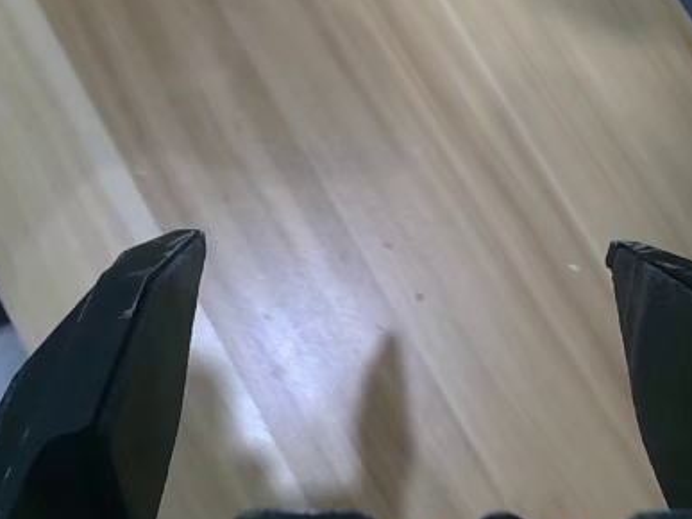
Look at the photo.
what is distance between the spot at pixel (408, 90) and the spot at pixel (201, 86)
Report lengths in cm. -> 8 cm
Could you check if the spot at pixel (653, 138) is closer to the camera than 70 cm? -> Yes
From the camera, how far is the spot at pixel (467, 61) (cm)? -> 27 cm
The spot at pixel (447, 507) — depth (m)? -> 0.24 m
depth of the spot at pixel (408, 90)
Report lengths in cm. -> 26 cm
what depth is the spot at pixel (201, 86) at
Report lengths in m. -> 0.25 m
